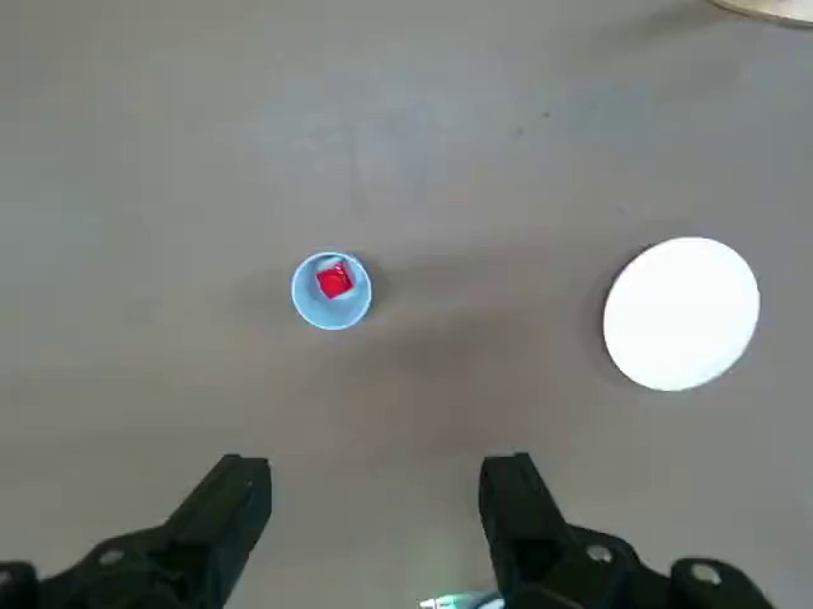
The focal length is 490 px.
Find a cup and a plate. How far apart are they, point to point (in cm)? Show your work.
Cup: pixel (324, 314), depth ≈ 51.1 cm
Plate: pixel (680, 312), depth ≈ 57.4 cm
Offset in the image plane ≈ 40.6 cm
Depth offset = 57.4 − 51.1 = 6.3 cm
Straight-line distance = √(offset in the image plane² + depth offset²) = √(40.6² + 6.3²) = 41.1 cm
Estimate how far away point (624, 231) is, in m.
0.56
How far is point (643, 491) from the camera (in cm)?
64.4
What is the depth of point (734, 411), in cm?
62.1
